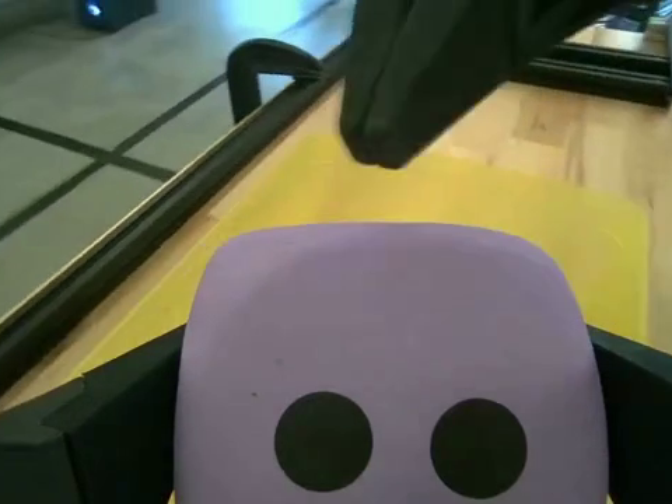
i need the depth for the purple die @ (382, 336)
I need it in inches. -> About 3.1 inches
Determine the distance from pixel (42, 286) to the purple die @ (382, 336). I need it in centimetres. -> About 25.4 centimetres
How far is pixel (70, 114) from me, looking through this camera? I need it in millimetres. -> About 2262 millimetres
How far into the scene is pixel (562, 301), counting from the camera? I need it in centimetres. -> About 8.3 centimetres
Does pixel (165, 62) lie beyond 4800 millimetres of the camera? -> No
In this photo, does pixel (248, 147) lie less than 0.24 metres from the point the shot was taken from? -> No
